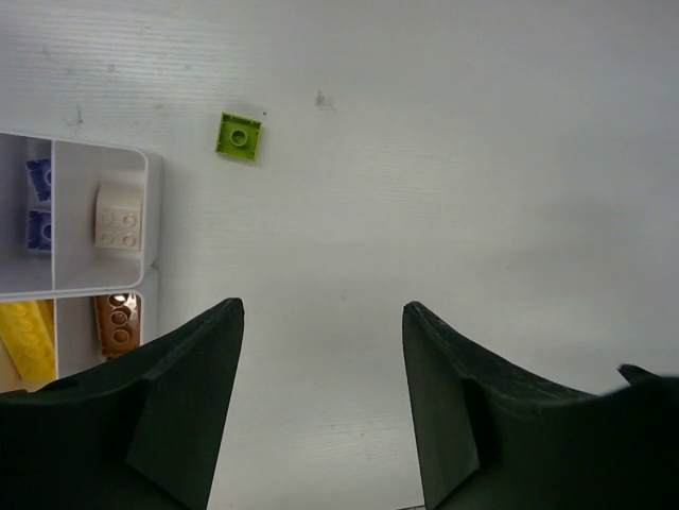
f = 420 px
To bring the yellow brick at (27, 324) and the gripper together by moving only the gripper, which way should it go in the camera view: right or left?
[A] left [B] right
[A] left

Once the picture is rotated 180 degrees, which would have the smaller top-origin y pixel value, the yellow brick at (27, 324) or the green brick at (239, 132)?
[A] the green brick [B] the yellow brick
[B] the yellow brick

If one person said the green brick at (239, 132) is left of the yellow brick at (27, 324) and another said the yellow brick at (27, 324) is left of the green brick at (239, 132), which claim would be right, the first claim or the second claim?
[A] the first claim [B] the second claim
[B] the second claim

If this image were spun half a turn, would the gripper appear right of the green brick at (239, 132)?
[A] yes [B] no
[B] no

